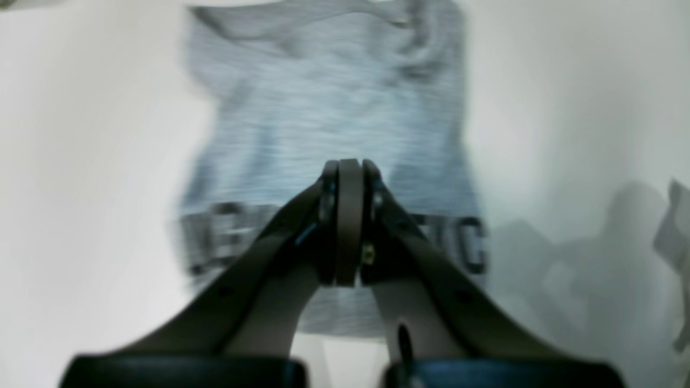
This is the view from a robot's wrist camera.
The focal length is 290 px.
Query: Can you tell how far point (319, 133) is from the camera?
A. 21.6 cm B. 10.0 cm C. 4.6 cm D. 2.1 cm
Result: A
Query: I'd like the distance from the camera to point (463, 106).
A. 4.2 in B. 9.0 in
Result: B
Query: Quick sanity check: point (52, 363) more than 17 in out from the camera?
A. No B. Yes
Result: A
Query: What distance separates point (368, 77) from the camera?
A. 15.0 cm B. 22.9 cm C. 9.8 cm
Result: B
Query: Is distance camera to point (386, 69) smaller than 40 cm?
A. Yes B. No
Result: A
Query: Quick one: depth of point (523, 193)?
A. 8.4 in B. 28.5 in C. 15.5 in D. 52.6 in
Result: A
